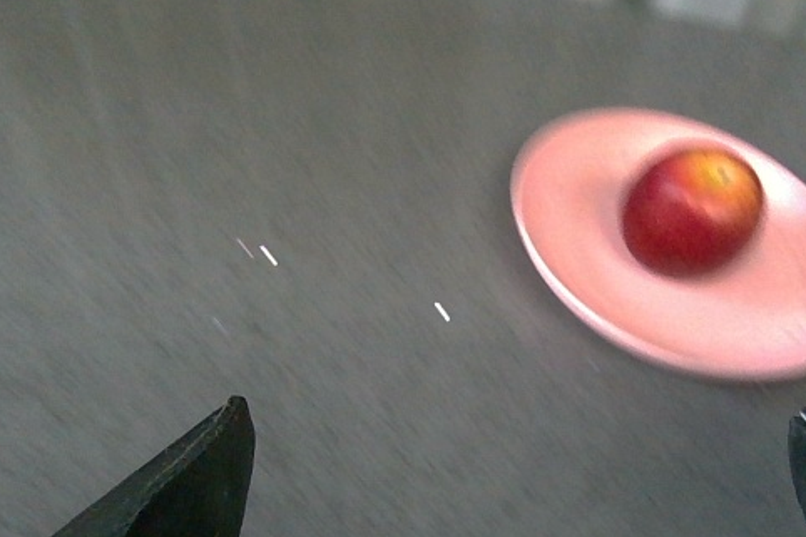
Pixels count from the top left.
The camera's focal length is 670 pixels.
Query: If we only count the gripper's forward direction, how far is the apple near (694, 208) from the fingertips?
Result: The apple near (694, 208): 10.3 in.
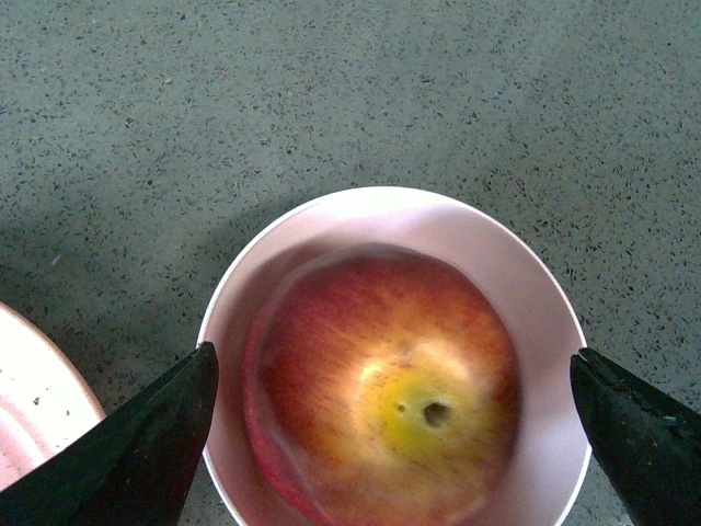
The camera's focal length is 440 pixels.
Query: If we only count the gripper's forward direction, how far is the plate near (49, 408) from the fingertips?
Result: The plate near (49, 408): 0.7 in.
